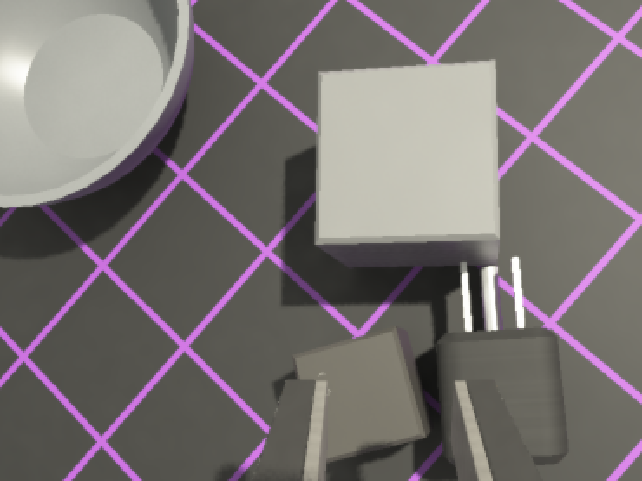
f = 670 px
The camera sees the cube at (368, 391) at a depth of 159 millimeters.
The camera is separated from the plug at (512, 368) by 153 millimeters.
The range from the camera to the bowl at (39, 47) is 227 millimeters.
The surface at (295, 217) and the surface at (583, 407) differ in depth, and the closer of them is the surface at (583, 407).
